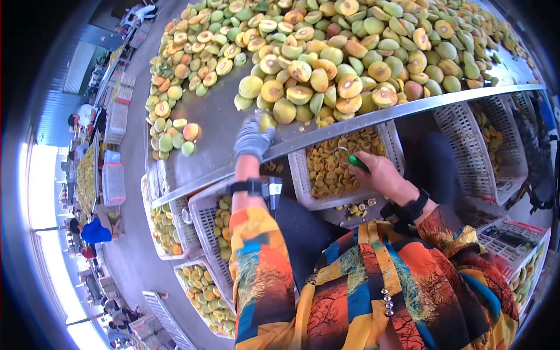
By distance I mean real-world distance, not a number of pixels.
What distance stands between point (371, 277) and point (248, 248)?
0.21 metres

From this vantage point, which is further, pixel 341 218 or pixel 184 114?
pixel 341 218

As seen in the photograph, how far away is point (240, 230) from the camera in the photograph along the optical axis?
0.984ft

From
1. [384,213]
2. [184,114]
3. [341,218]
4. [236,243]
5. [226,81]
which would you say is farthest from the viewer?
[341,218]

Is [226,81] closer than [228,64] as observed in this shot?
No

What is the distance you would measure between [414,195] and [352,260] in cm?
16.4

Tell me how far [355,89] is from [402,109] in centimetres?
11.5

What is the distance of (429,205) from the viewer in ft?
0.87

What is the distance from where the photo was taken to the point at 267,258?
27.9 cm

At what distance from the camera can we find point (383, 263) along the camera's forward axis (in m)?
0.24

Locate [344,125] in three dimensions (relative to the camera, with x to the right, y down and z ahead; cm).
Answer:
(10.2, -11.6, 35.9)

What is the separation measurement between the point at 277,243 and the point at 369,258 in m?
0.18

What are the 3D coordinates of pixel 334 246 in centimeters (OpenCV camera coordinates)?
(9.1, 15.5, 39.8)

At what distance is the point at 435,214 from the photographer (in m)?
0.25

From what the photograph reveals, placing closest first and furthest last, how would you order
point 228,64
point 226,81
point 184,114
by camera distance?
1. point 228,64
2. point 226,81
3. point 184,114

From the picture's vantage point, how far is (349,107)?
0.35 meters

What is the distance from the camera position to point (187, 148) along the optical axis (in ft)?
1.77

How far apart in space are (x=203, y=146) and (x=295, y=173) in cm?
32.7

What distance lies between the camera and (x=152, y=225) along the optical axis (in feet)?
2.76

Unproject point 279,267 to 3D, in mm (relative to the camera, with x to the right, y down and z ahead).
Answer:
(-30, 149, 282)

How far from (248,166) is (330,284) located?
262mm

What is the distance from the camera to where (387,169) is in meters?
0.32

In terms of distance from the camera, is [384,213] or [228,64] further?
[228,64]
